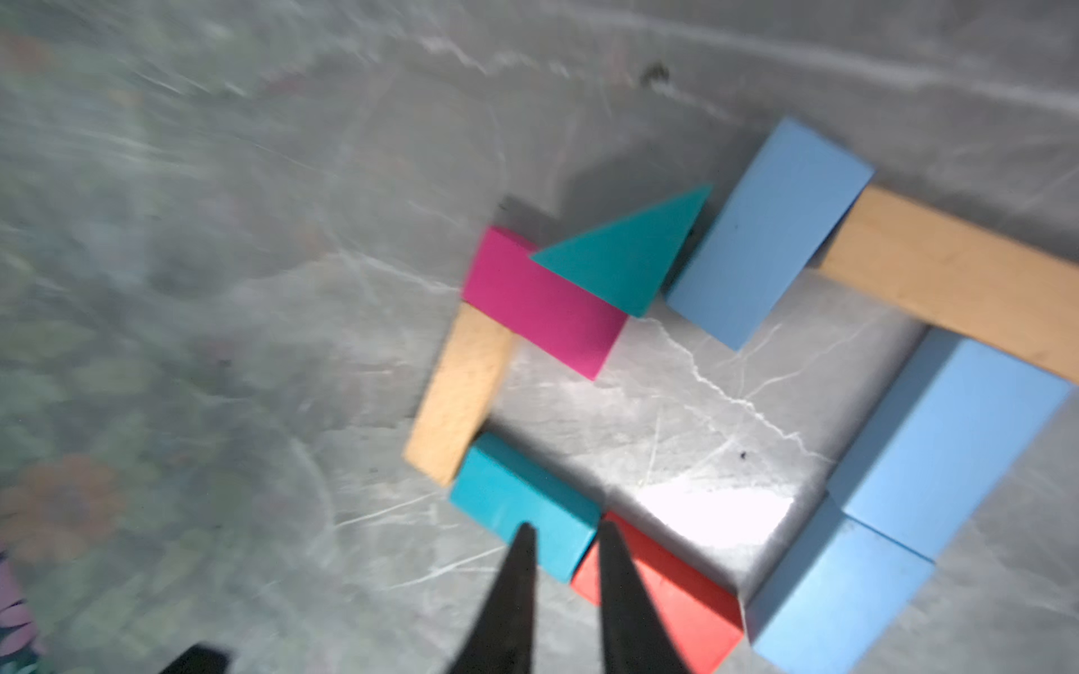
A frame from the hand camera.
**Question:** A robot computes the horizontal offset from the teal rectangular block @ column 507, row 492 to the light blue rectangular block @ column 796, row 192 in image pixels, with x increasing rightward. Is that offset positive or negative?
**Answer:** Positive

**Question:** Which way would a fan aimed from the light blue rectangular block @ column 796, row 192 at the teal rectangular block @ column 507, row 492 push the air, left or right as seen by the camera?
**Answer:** Left

